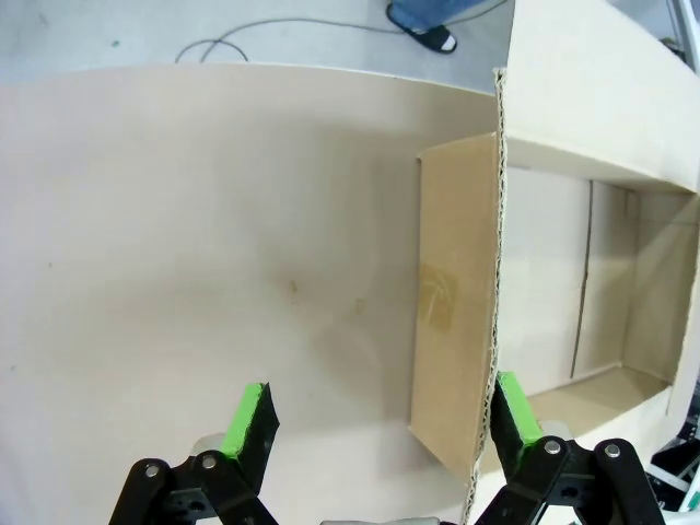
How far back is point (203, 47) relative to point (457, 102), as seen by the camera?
approx. 705 mm

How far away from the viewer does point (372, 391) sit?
approx. 337 mm

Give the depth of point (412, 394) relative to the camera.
approx. 348 mm

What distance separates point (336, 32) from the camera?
approx. 1164 mm

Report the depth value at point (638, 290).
approx. 442 mm

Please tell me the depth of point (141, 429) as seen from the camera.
approx. 274 mm

